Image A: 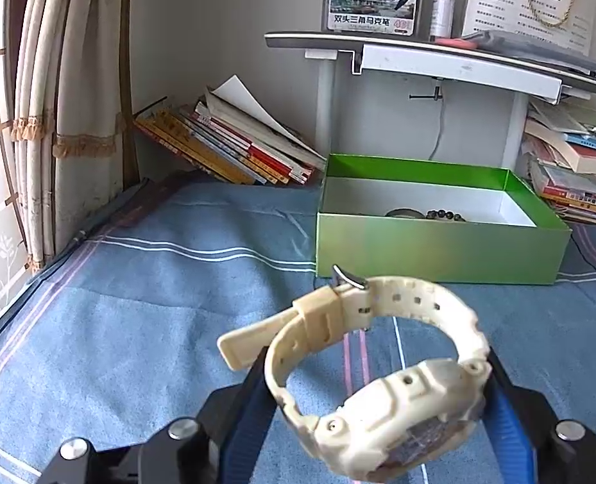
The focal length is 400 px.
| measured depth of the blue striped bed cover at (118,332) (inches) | 13 |
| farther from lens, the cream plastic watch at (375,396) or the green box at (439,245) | green box |
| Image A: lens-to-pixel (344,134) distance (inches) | 28 |
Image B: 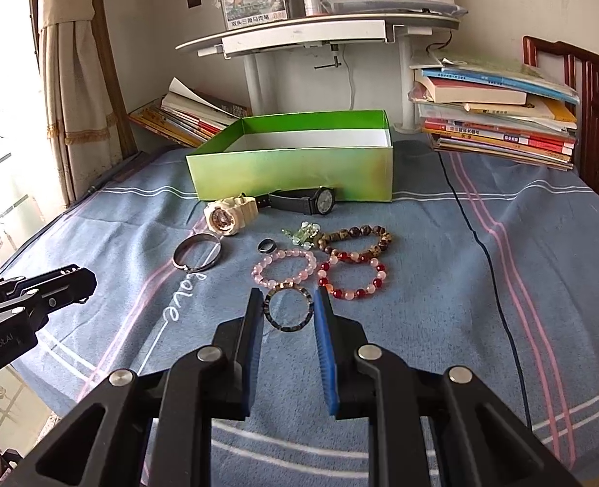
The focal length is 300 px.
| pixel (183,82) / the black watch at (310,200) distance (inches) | 24 |
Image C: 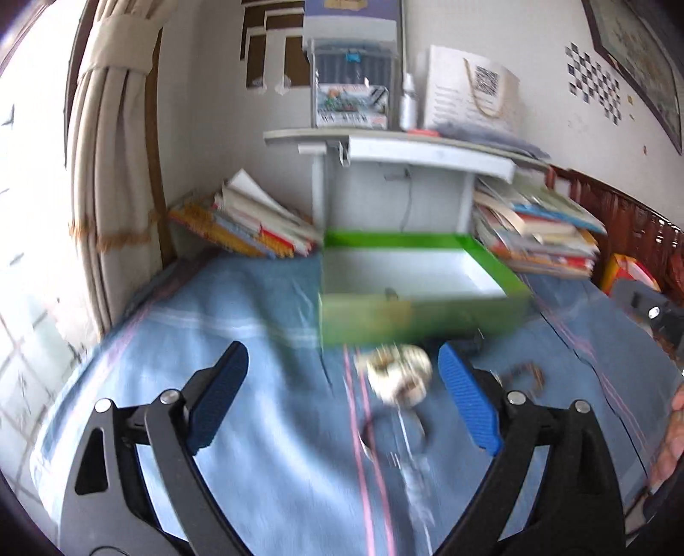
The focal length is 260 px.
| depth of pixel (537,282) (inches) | 17 |
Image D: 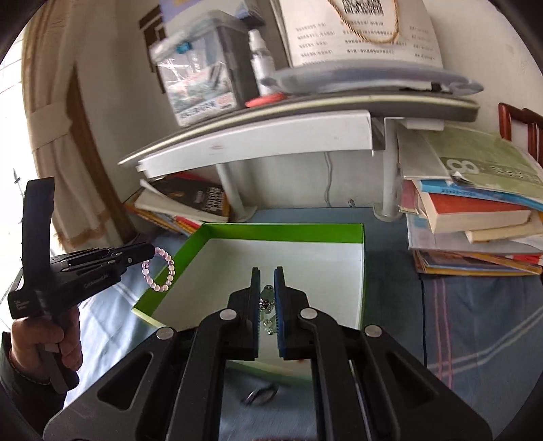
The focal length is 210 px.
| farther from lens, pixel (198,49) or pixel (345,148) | pixel (198,49) |
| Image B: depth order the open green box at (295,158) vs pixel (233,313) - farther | open green box at (295,158) |
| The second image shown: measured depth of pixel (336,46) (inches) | 22 |
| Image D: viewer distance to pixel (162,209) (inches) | 16 |
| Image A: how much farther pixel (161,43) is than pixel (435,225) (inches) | 10 |
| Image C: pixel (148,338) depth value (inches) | 11 |
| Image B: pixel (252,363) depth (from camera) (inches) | 3 |
